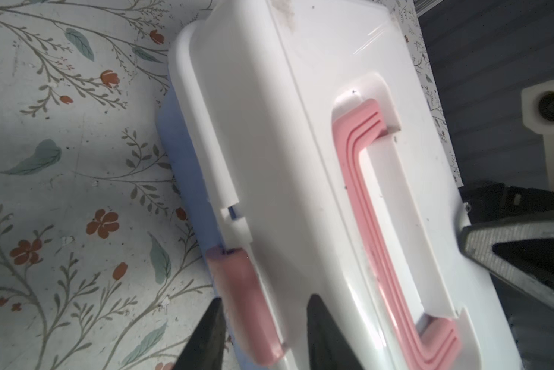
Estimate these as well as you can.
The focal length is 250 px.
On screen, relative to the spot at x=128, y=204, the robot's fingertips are lower.
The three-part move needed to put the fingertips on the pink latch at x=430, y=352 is 7.8 centimetres right, 3.7 centimetres down and 0.6 centimetres forward.
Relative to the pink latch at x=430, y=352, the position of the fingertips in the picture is higher.
